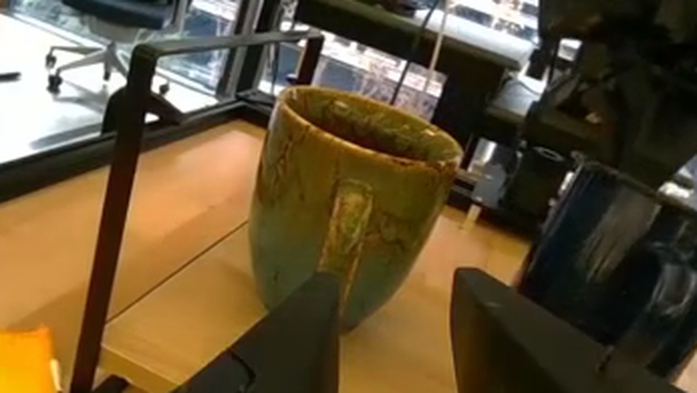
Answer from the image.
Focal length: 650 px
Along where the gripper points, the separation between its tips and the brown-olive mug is 6.9 inches.
